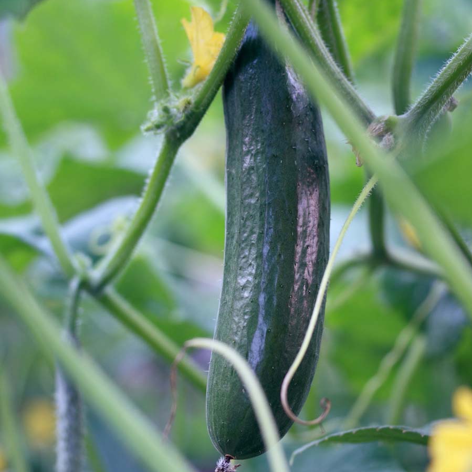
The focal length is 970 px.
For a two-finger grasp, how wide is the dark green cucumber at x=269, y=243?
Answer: 4.1cm
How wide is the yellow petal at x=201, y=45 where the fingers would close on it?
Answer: 1.4cm
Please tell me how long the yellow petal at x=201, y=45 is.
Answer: 3.5cm
